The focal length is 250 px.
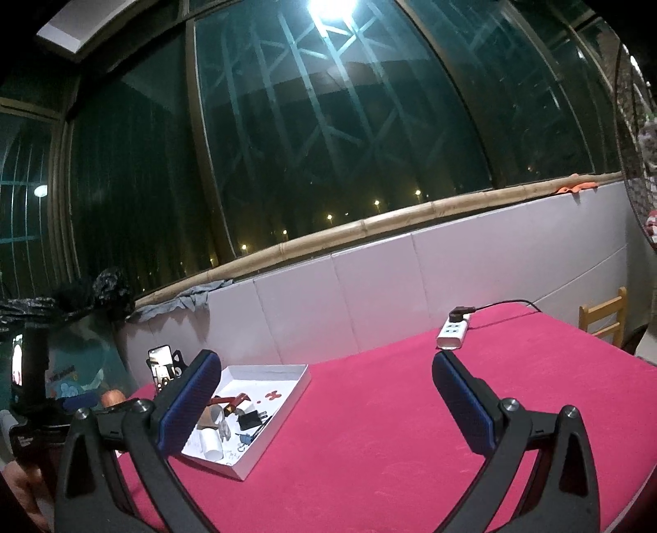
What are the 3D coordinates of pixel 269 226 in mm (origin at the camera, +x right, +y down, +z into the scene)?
(-179, -162, 781)

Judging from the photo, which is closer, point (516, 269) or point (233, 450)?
point (233, 450)

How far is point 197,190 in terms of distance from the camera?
67.4 centimetres

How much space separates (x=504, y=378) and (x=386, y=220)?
0.443 metres

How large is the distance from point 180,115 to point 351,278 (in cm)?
80.4

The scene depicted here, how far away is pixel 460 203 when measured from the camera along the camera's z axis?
58.6 cm

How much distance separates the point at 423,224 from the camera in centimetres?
60.1

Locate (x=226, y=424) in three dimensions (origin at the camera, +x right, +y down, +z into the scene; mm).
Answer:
(-187, 280, 395)

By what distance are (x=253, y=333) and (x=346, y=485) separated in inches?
17.41

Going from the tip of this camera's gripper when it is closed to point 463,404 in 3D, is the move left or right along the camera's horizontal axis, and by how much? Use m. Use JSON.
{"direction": "right", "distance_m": 0.051}

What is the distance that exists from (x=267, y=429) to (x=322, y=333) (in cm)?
28.8

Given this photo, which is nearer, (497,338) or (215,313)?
(497,338)

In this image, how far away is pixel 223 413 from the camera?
44.9cm

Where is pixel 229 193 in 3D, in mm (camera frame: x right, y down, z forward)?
(-321, -279, 770)

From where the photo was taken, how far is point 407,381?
1.390ft

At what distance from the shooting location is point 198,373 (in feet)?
0.286

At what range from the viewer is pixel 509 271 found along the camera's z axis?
559 mm

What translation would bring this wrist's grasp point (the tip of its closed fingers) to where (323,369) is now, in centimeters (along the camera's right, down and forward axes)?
(-0.5, 18.2, 44.3)

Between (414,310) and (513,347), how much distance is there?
26.4 cm

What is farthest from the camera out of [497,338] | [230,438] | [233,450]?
[497,338]

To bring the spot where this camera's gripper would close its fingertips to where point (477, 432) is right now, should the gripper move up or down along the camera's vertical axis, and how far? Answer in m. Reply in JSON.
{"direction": "down", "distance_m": 0.017}

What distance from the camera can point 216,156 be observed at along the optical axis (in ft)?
2.474

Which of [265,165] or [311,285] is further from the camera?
[265,165]

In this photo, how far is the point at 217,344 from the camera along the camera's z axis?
24.39 inches

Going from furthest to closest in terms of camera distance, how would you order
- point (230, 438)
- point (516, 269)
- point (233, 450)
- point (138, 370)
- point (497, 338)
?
1. point (138, 370)
2. point (516, 269)
3. point (497, 338)
4. point (230, 438)
5. point (233, 450)

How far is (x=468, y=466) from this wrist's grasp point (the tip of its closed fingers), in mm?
261

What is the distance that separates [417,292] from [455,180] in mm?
452
